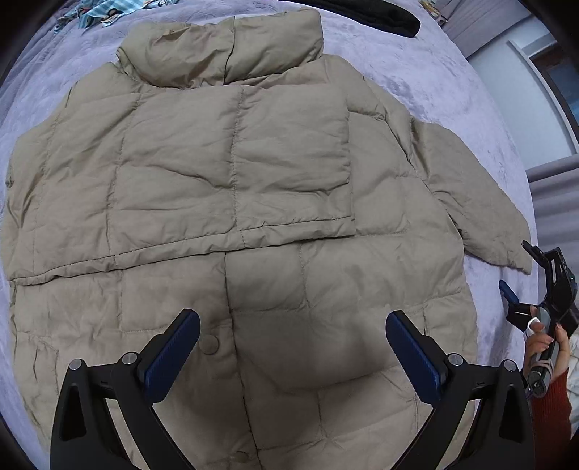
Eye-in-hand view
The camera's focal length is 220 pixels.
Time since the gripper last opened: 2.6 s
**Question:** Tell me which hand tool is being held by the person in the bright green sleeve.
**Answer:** The visible sleeve is red, not bright green, and that hand is holding a dark gripper-like device.

**Question:** What's the z-distance of the spot @ 212,344 from the camera? Use a full sentence.
**Answer:** Measured from the camera, the spot @ 212,344 is 136 millimeters away.

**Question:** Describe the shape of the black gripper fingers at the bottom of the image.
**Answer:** They are angular, roughly triangular frames with open gaps inside.

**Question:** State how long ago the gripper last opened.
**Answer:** The gripper last opened 2.6 s ago.

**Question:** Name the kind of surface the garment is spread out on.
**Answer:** A bed with a pale sheet

